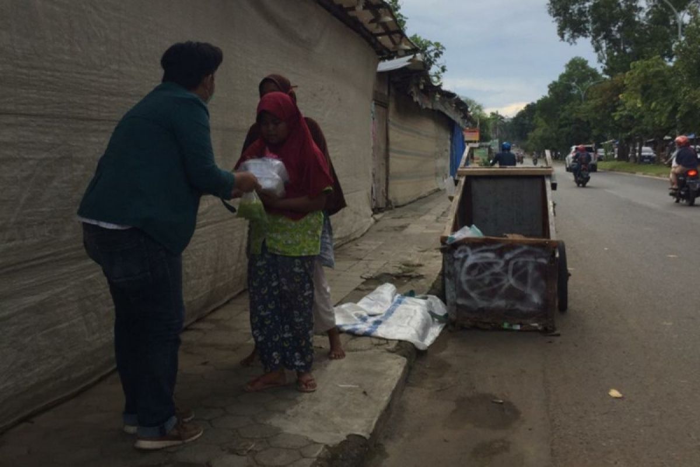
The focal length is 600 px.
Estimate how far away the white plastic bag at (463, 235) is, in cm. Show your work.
Opposite edges: (446, 241), (483, 234)
True size ≈ 32.1 cm
Apparent size = sqrt((483 - 446)^2 + (241 - 234)^2) = 38 px
Distance from the camera = focal length * true size / apparent size = 600 * 32.1 / 38 = 506.8 cm
